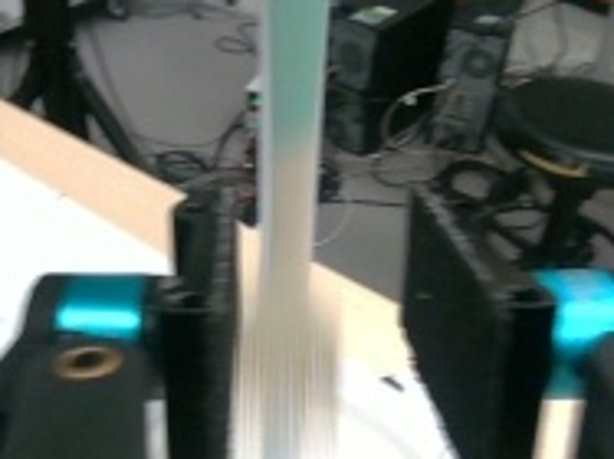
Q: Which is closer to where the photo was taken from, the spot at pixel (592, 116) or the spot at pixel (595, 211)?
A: the spot at pixel (592, 116)
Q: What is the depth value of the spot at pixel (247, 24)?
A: roughly 8.2 feet
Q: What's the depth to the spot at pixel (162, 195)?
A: roughly 2.2 feet
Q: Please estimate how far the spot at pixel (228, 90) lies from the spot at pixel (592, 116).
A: roughly 4.0 feet
